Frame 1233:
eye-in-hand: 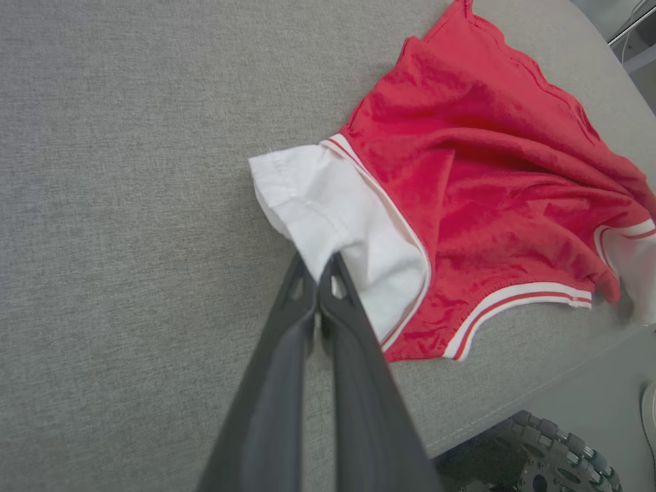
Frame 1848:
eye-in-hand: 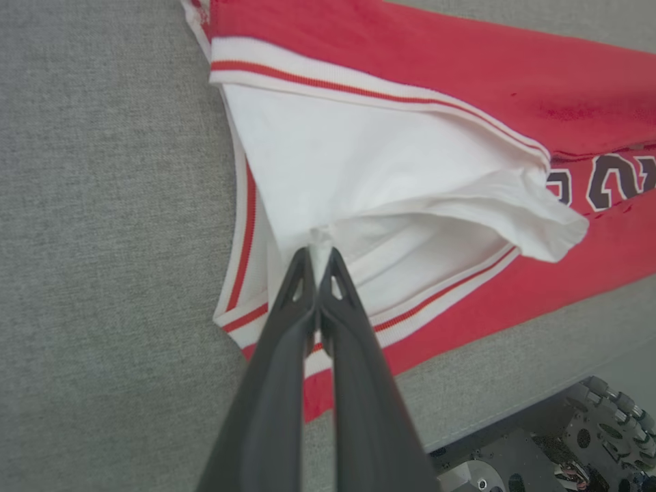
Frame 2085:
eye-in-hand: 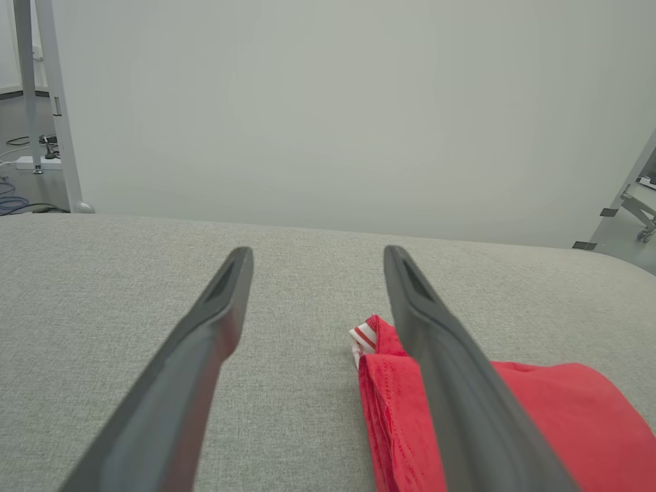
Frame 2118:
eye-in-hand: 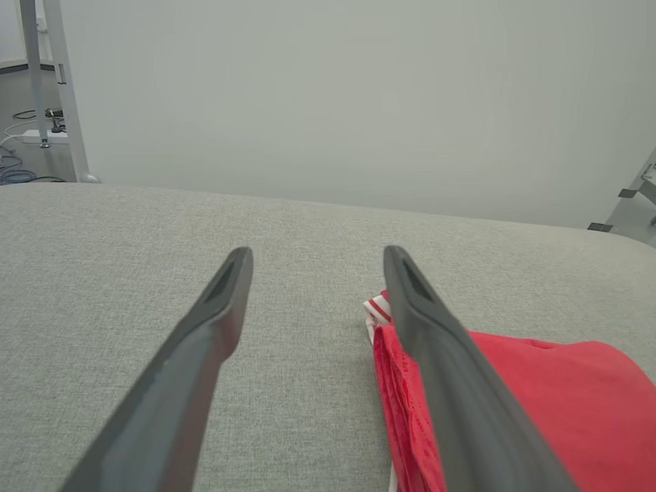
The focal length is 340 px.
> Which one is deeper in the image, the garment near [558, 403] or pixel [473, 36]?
pixel [473, 36]
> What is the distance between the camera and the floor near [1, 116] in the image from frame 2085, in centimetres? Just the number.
184.3
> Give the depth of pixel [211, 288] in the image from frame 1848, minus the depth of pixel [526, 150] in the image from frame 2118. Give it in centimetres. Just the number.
-56.2
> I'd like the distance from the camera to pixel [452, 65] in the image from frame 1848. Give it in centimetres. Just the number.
17.8
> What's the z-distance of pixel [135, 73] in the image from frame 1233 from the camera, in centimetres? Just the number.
18.4
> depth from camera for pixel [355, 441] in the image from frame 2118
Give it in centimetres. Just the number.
20.4
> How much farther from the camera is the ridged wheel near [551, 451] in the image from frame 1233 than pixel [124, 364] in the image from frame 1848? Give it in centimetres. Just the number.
32.0
